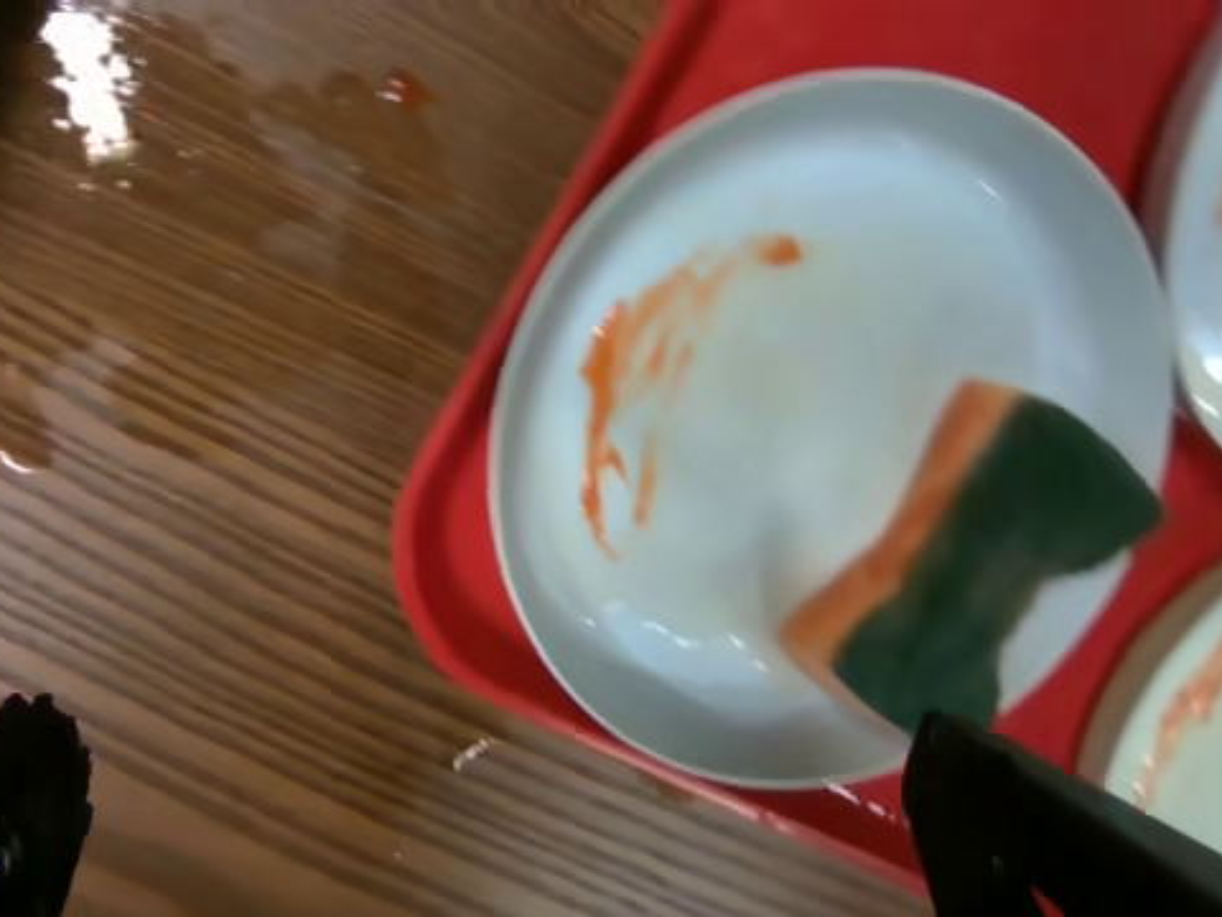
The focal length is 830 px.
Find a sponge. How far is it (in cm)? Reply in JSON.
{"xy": [1029, 500], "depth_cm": 20.6}
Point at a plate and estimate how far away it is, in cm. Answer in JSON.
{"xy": [864, 243], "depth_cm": 21.8}
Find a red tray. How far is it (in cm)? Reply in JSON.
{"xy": [1085, 59], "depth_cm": 21.7}
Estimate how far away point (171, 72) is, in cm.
18.9
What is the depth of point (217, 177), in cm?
19.6
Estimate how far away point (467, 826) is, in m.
0.243
